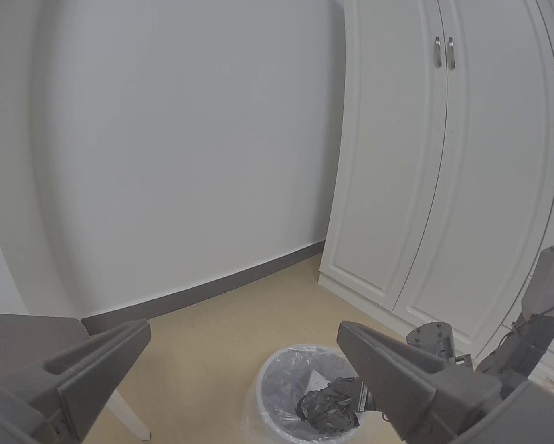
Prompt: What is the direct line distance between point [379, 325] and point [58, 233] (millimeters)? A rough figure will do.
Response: 1230 millimeters.

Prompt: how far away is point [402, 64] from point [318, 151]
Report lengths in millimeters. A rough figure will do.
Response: 591 millimeters.

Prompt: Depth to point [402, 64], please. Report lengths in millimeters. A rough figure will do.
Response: 573 millimeters.

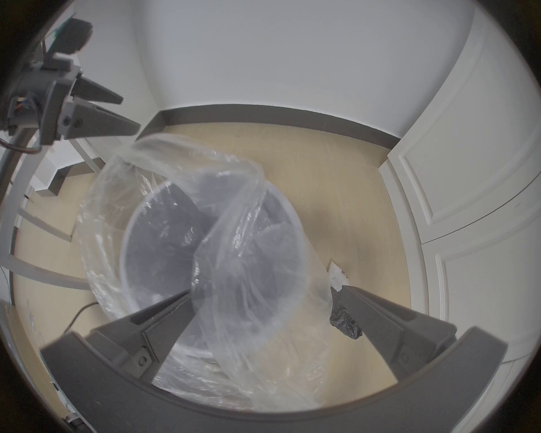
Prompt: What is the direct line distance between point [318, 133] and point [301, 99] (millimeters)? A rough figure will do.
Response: 186 millimeters.

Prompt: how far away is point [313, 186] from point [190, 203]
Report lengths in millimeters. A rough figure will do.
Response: 412 millimeters.

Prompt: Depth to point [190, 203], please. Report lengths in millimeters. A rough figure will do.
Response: 190 millimeters.

